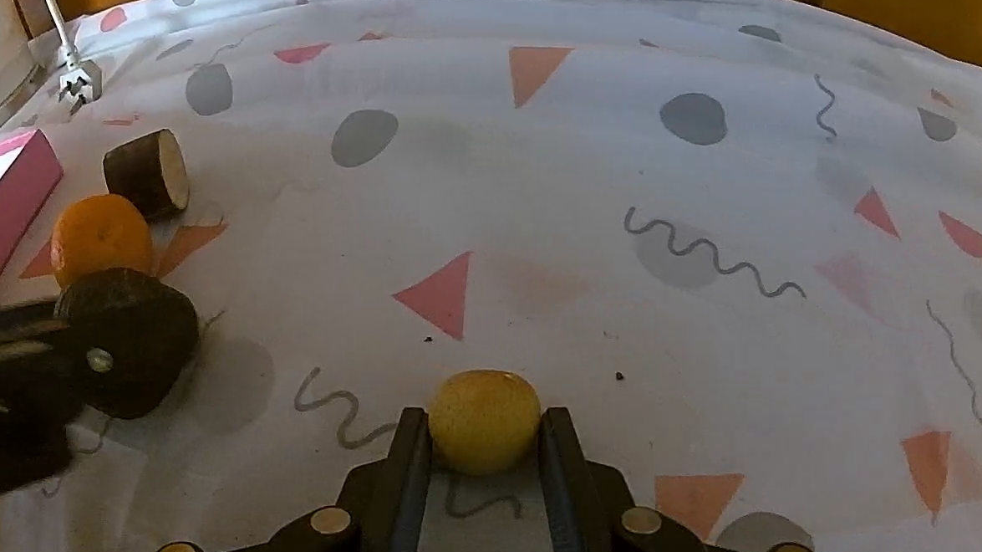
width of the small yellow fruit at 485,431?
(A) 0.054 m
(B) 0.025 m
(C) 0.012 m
B
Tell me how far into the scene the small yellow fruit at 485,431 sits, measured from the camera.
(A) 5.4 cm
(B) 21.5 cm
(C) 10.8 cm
C
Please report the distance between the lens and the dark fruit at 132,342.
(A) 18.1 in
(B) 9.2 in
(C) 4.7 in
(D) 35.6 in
C
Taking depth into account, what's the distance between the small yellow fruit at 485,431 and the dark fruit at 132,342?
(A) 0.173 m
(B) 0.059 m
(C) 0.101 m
C
